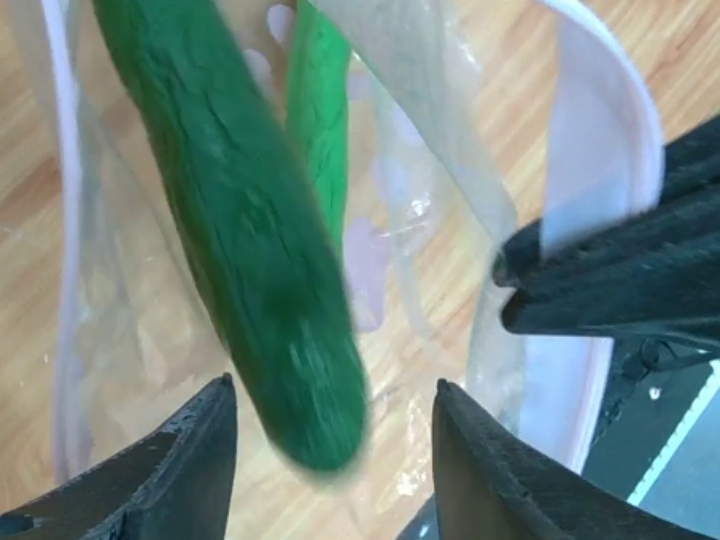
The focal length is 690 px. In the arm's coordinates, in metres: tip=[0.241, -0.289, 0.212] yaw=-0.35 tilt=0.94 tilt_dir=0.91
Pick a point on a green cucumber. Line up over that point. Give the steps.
Green cucumber: pixel (261, 251)
Spot straight below the gripper: (175, 340)
Offset right in the picture ≈ -0.018 m (measured parallel to the ground, though from here the point appears right of the landing spot)
Offset up in the picture ≈ 0.030 m
Picture right, in the arm's axes = (cos(yaw), sin(yaw)) = (cos(-0.35), sin(-0.35)) = (0.939, -0.343)
Picture up, in the arm's axes = (-sin(yaw), cos(yaw)) = (0.343, 0.939)
Move = offset right * picture right + offset up * picture up = -0.018 * (0.939, -0.343) + 0.030 * (0.343, 0.939) = (-0.007, 0.034) m
Goal = tip + move = (0.241, -0.289) + (-0.007, 0.034) = (0.234, -0.255) m
Length of the move = sqrt((-0.007)^2 + 0.034^2) = 0.035 m
Lined up before moving (within 0.02 m)? 0.035 >= 0.02, so no
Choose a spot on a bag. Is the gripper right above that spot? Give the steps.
Bag: pixel (425, 289)
Spot straight below the gripper: (175, 340)
Offset right in the picture ≈ 0.141 m
Offset up in the picture ≈ 0.027 m
Picture right, in the arm's axes = (cos(yaw), sin(yaw)) = (cos(-0.35), sin(-0.35)) = (0.939, -0.343)
Picture up, in the arm's axes = (-sin(yaw), cos(yaw)) = (0.343, 0.939)
Move = offset right * picture right + offset up * picture up = 0.141 * (0.939, -0.343) + 0.027 * (0.343, 0.939) = (0.142, -0.023) m
Goal = tip + move = (0.241, -0.289) + (0.142, -0.023) = (0.383, -0.312) m
Length of the move = sqrt(0.142^2 + (-0.023)^2) = 0.144 m
Lined up (within 0.02 m)? 0.144 >= 0.02, so no
